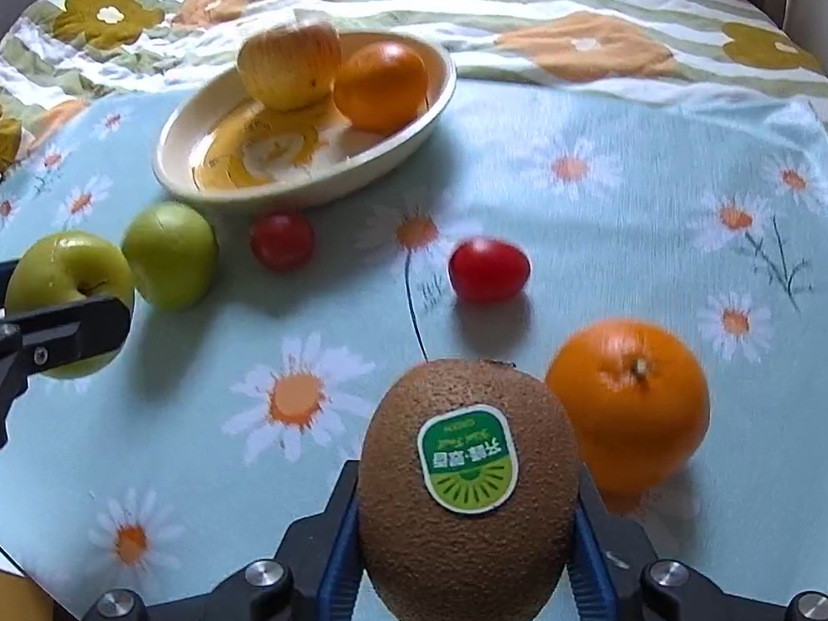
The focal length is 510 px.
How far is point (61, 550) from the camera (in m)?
0.171
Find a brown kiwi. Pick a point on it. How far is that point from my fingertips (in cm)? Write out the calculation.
Where the fingertips would meet: pixel (465, 489), depth: about 12.9 cm
Brown kiwi: pixel (469, 505), depth: about 9.1 cm
Forward = object depth - fingertip depth = 9.1 - 12.9 = -3.8 cm
Right of the fingertips: about 0.0 cm
Down from the fingertips: about -0.8 cm
Total distance = sqrt(forward^2 + right^2 + down^2) = sqrt((-3.8)^2 + 0.0^2 + (-0.8)^2) = 3.9 cm
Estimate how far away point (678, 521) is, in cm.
17.2
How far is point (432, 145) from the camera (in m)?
0.293
